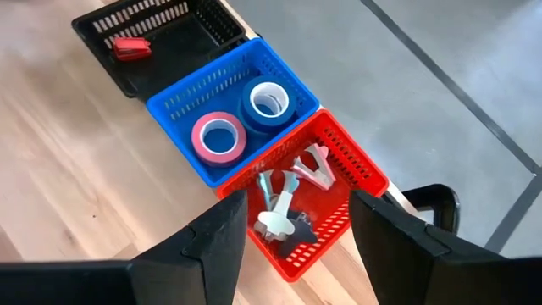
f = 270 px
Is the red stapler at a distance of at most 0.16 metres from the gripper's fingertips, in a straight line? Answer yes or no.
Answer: no
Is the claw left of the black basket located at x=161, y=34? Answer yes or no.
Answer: no
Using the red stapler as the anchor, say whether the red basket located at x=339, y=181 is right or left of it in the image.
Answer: right
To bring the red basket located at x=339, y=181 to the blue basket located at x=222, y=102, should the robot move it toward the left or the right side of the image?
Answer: left
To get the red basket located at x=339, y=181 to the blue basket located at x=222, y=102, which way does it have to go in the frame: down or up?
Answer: up
